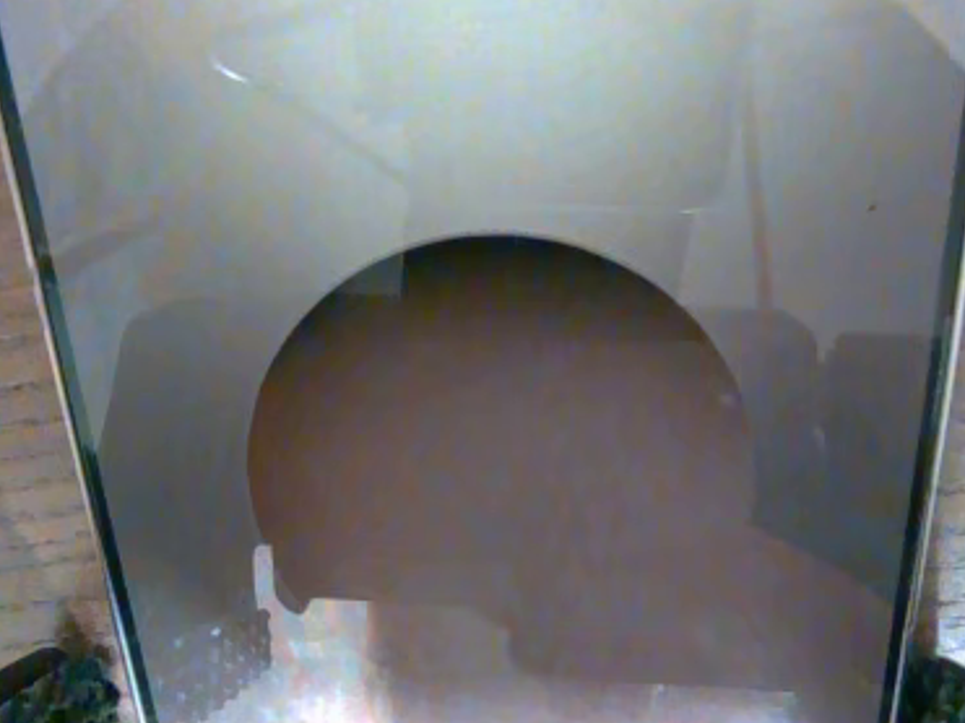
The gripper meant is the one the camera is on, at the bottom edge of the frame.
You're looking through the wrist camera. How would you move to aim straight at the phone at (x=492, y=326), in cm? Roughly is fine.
Right by 0 centimetres, up by 5 centimetres.
